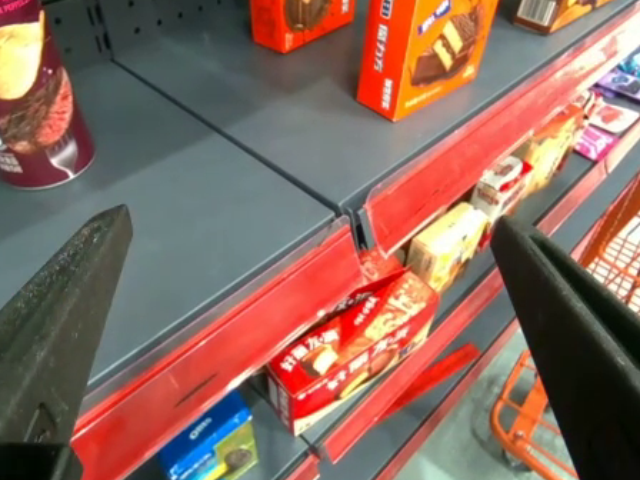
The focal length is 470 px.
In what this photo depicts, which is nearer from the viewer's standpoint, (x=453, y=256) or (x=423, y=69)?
(x=423, y=69)

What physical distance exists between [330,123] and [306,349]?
0.29m

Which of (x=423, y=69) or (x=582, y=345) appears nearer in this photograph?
(x=582, y=345)

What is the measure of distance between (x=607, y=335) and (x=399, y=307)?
0.51 meters

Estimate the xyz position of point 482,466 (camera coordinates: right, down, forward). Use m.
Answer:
(0.348, 0.492, 1.047)

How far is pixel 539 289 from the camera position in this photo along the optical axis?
0.11 m

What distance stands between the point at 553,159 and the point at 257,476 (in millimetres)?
714

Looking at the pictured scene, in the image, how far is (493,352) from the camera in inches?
43.87

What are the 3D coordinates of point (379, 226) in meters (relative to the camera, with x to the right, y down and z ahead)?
(0.035, -0.008, 0.296)

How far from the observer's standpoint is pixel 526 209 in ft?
2.90

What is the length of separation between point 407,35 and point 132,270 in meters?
0.22

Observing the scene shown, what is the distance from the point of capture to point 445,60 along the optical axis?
13.99 inches

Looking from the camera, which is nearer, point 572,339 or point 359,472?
point 572,339

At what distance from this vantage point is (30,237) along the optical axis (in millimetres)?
260

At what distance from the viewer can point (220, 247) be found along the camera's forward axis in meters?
0.26

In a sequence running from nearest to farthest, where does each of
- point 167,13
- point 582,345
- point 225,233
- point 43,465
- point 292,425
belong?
point 43,465
point 582,345
point 225,233
point 167,13
point 292,425

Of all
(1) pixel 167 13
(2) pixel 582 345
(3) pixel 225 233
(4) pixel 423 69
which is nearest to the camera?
(2) pixel 582 345

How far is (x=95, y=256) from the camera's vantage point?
10.0 centimetres

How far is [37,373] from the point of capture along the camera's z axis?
74 mm

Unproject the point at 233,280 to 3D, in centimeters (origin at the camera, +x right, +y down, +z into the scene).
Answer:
(-4.7, 2.2, 24.6)

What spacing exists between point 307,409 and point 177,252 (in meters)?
0.36

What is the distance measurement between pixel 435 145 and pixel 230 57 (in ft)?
0.66

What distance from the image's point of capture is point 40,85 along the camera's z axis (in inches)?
9.80
